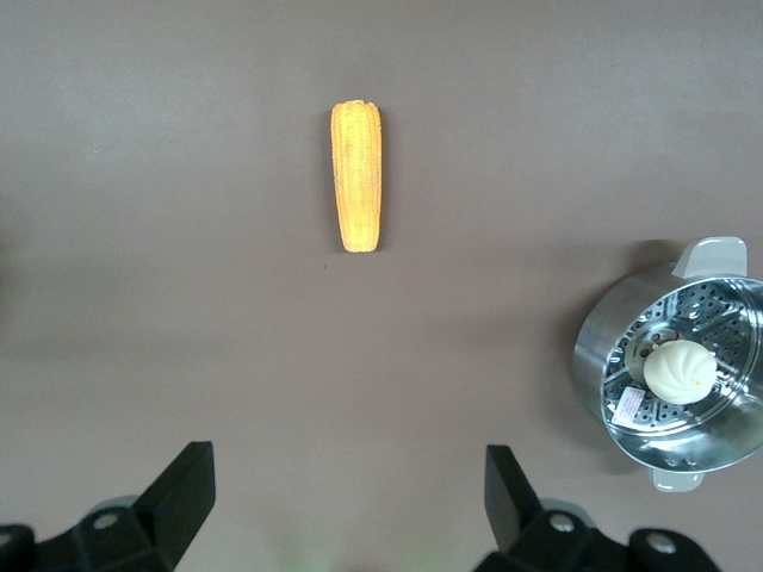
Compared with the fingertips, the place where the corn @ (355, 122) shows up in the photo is higher.
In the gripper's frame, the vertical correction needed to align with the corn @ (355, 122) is 188 mm up.
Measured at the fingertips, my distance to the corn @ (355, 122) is 366 mm.
